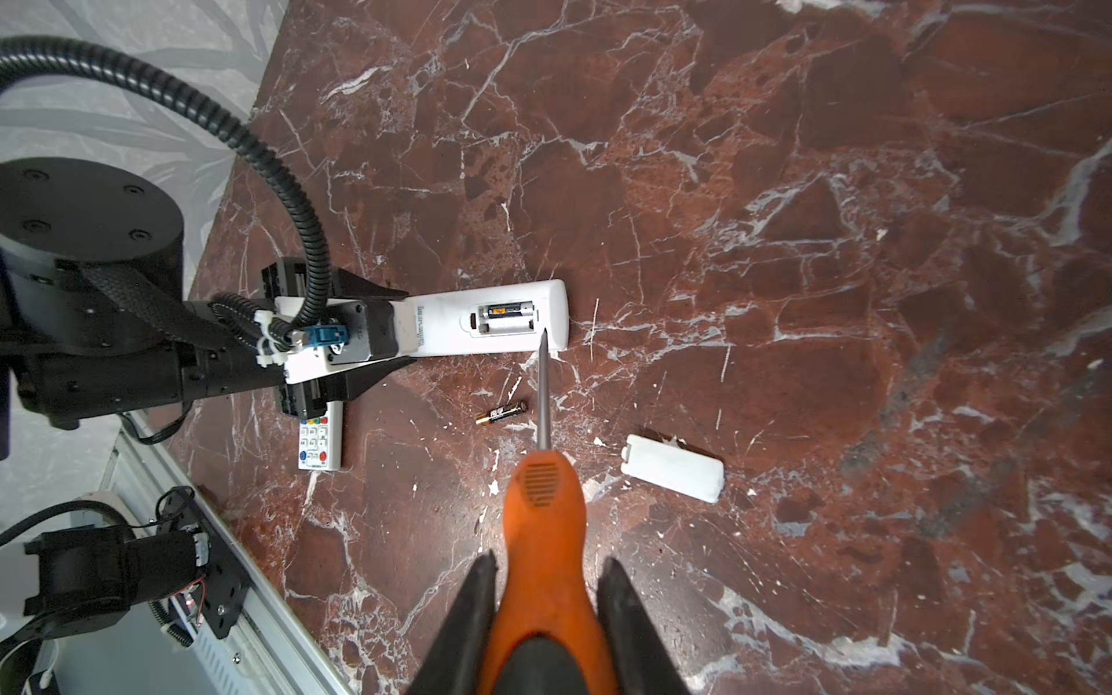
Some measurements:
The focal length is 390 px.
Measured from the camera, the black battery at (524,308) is 29.6 centimetres away.
